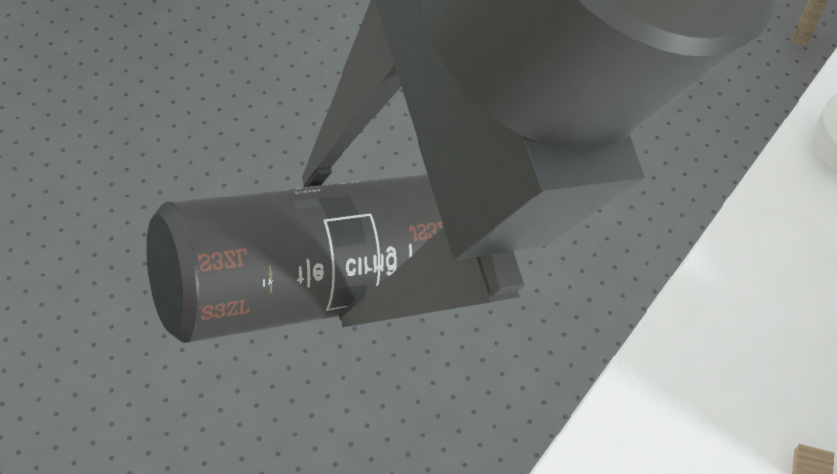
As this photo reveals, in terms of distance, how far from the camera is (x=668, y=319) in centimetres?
81.4

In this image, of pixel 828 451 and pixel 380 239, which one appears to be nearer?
pixel 380 239

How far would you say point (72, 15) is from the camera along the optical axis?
1.85m

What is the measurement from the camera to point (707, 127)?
68.88 inches

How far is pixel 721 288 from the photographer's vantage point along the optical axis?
2.717ft

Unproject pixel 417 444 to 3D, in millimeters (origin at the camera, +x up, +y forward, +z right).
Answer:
(-278, 1473, -2)

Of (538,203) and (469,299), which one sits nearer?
(538,203)

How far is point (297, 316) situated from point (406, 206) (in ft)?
0.20

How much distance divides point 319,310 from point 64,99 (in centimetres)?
145.6

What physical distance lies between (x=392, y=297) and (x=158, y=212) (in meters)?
0.10

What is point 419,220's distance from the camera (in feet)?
1.43

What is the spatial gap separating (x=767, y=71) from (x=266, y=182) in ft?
2.75

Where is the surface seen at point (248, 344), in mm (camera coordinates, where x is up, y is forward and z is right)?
(-150, 1545, -239)

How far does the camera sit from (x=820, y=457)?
2.458ft

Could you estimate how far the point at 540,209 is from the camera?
29.6cm

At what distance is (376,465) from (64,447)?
1.362 feet

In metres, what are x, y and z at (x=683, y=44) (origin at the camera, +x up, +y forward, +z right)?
(0.042, 0.242, 0.058)

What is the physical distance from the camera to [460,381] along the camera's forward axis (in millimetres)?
1521

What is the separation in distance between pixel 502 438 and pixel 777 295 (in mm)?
709

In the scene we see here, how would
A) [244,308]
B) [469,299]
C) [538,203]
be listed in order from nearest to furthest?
[538,203], [469,299], [244,308]

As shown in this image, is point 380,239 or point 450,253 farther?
point 380,239

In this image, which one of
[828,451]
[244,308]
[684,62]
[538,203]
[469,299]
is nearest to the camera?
[684,62]

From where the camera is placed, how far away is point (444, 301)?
1.162 feet
